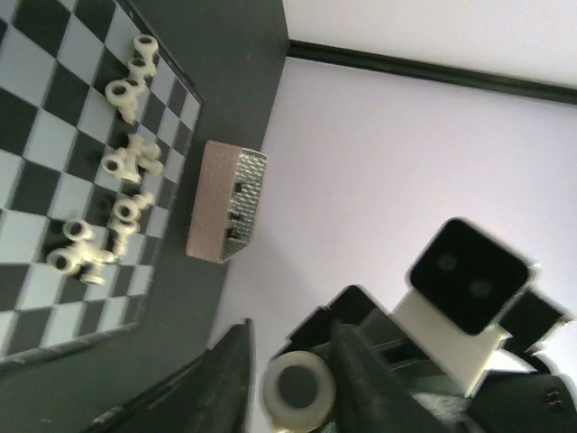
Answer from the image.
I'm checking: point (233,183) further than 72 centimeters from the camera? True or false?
false

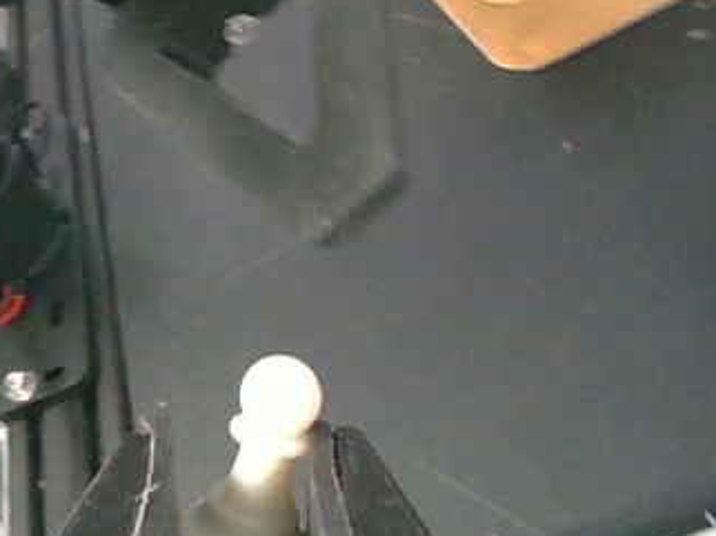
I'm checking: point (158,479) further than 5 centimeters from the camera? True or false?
true

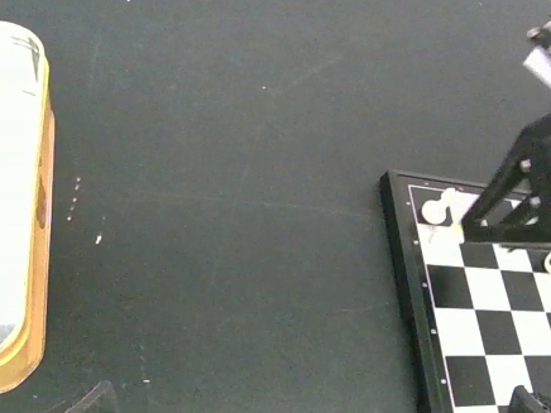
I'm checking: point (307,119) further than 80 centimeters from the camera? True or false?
false

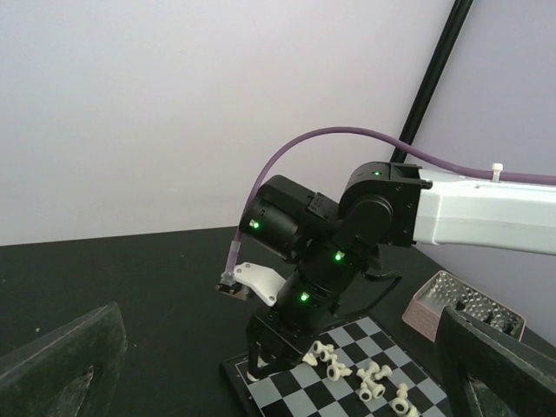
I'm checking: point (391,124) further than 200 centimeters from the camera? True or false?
false

